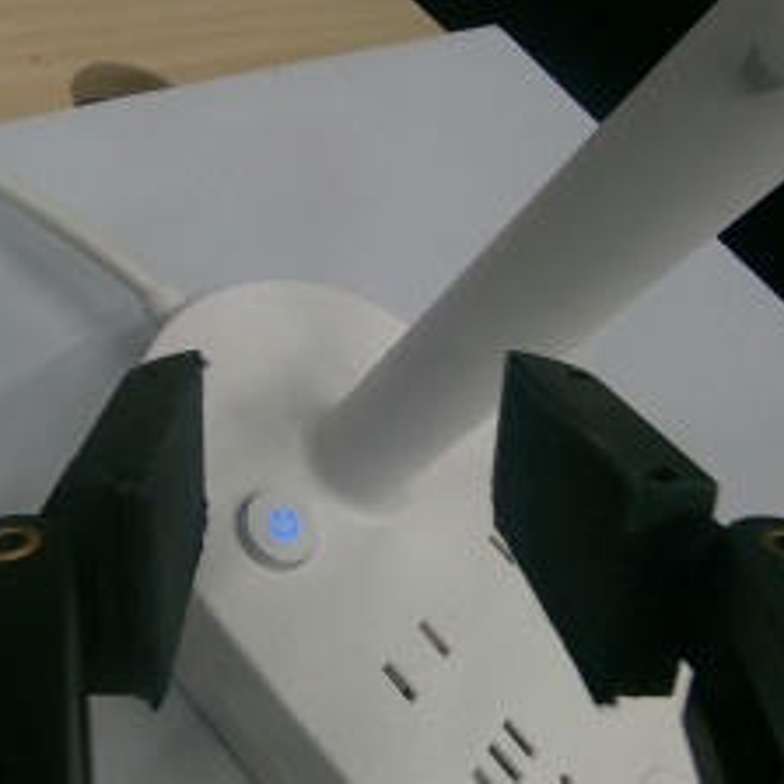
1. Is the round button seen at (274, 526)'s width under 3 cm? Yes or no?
Yes
